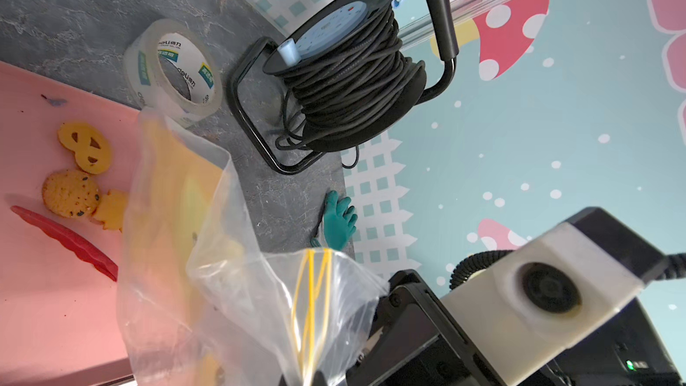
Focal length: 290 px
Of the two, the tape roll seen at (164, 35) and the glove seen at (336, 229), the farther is the glove.
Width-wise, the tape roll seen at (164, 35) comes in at 10.5 cm.
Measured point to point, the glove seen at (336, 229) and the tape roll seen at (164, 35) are 47.2 cm apart.
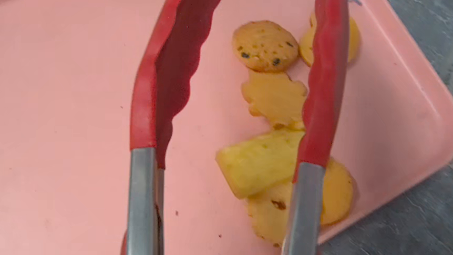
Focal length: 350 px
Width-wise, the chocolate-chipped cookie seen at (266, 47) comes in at 4.3 cm.
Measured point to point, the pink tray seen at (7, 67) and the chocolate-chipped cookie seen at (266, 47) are 16.1 cm apart.
